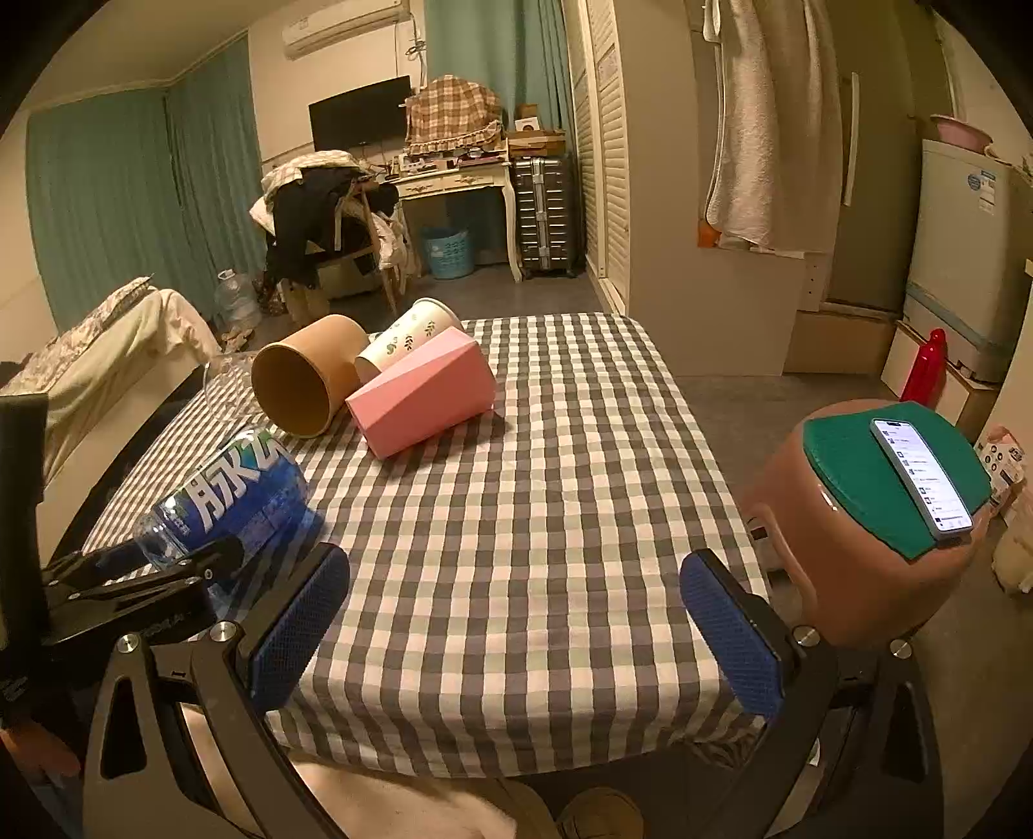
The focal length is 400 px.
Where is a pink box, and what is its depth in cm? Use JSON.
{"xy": [439, 386], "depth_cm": 26.0}
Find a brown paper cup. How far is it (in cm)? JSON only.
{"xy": [303, 377], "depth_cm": 33.1}
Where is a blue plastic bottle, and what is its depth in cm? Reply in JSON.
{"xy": [252, 490], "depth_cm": 18.4}
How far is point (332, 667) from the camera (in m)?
0.153
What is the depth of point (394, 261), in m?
1.715
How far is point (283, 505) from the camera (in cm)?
20.3
